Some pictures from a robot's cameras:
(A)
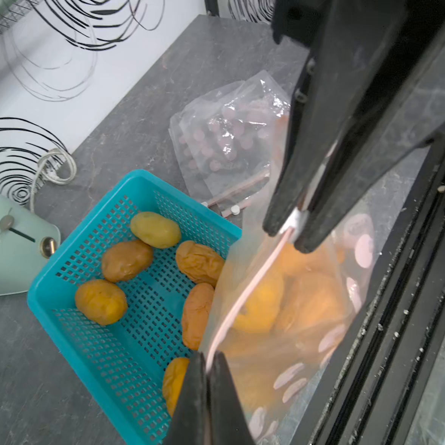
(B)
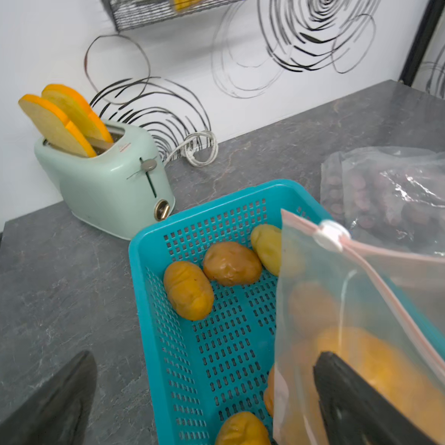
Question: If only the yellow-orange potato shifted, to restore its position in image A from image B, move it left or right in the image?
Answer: left

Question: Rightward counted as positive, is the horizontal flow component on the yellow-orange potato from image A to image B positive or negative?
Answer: positive

